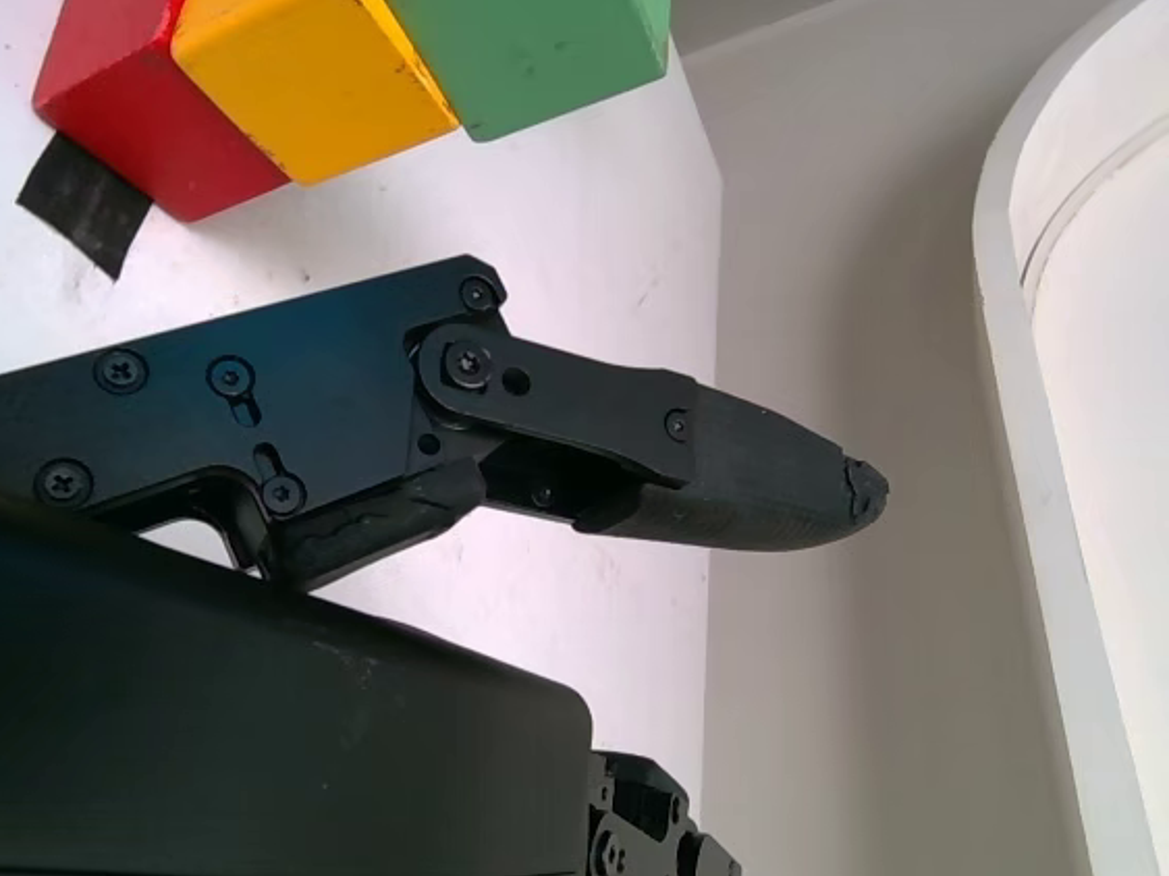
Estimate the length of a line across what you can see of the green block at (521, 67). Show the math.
Actual span ≈ 5.4 cm
Opposite edges: (430, 67), (665, 67)
Span in the image = 665 - 430 = 235 px
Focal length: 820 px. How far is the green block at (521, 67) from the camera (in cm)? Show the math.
Depth = focal length * actual span / span in the image = 820 * 5.4 / 235 = 18.8 cm
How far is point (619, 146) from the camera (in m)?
0.59
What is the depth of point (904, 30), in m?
0.90
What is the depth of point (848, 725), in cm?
65.3
